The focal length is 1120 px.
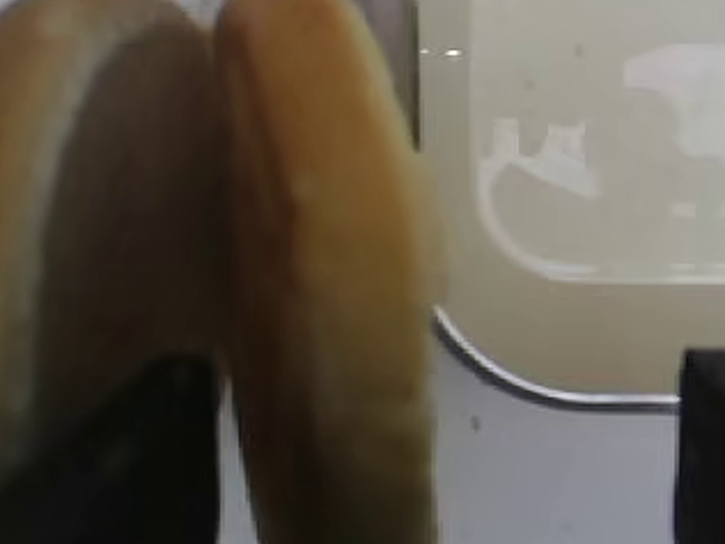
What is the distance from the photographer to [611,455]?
0.212 meters

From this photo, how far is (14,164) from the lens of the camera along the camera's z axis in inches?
4.26

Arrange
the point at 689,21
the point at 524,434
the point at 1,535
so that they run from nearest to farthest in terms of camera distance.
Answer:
the point at 1,535 → the point at 689,21 → the point at 524,434

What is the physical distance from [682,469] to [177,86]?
0.073 m

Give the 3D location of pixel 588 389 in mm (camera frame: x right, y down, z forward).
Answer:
(36, 19, 178)

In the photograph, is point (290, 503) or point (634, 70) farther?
point (634, 70)

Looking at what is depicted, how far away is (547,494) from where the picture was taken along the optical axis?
0.710 ft

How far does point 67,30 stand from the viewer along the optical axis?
0.118m

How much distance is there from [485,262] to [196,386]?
0.296 ft

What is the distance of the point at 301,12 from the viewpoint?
126mm

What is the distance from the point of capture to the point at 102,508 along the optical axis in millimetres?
89

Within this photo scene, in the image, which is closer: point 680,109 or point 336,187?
point 336,187

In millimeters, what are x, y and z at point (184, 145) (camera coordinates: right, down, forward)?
(-22, -16, 139)

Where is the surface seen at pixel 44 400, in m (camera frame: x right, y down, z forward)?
(-0.029, 0.011, 0.106)

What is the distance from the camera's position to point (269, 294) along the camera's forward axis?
0.116 meters

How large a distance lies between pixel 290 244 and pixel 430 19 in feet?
0.259

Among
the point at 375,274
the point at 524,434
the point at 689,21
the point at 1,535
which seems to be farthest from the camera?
the point at 524,434

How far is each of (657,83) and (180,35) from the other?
3.23 inches

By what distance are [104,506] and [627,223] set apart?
0.403ft

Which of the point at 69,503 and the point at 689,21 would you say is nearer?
the point at 69,503

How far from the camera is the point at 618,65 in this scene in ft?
0.587

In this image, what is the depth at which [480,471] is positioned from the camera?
215 mm

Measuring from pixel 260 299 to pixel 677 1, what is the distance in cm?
9.3
